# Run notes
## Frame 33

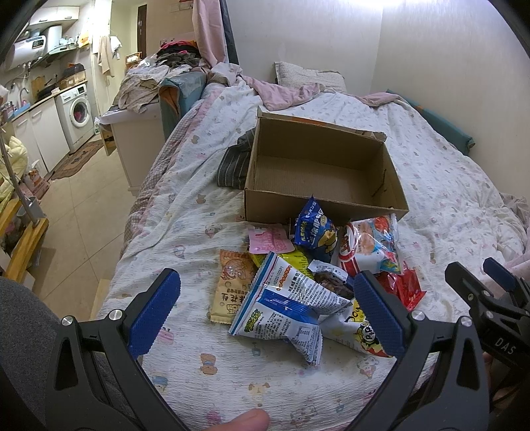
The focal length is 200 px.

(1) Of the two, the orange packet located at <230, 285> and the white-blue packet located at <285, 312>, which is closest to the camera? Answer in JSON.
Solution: {"result": "white-blue packet"}
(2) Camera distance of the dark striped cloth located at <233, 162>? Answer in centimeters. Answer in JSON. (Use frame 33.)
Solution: {"result_cm": 42.8}
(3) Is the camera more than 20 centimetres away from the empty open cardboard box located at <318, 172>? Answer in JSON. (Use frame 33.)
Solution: {"result": true}
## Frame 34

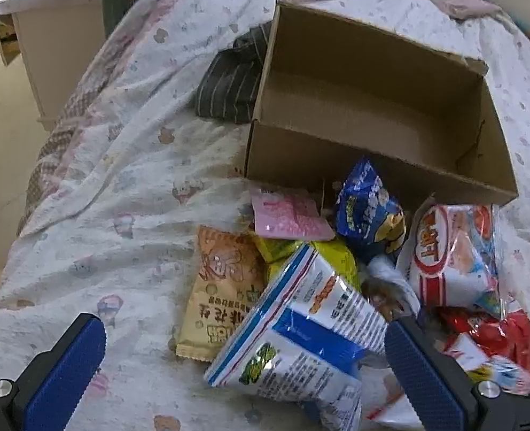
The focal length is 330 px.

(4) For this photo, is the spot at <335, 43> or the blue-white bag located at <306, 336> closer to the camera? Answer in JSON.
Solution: {"result": "blue-white bag located at <306, 336>"}
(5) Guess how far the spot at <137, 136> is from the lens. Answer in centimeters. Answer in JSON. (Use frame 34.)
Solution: {"result_cm": 34.1}
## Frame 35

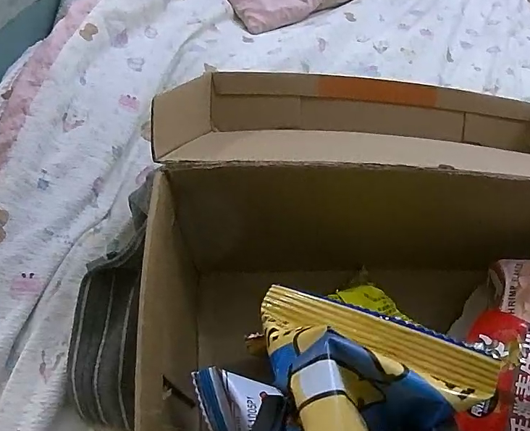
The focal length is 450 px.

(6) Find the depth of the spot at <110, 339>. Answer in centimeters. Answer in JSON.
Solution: {"result_cm": 24.0}
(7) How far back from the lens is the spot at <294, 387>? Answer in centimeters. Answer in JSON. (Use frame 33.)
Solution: {"result_cm": 15.8}
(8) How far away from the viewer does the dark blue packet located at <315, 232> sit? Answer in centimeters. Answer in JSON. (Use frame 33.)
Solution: {"result_cm": 26.5}
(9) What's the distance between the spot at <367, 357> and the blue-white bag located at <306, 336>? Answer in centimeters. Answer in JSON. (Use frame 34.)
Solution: {"result_cm": 4.0}
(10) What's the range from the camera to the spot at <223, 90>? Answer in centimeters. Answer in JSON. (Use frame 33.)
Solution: {"result_cm": 62.7}
